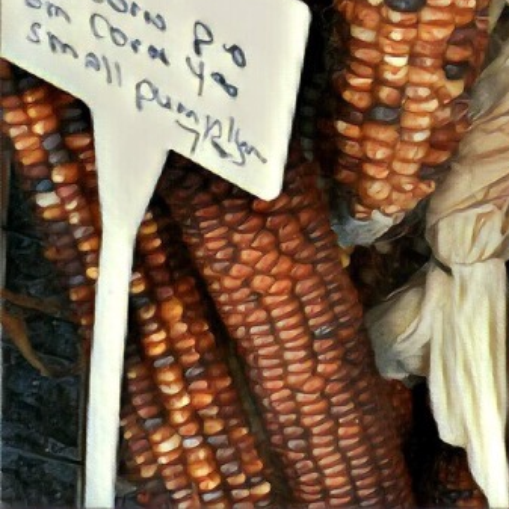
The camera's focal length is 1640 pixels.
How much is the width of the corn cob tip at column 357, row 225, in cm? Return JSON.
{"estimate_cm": 1.8}
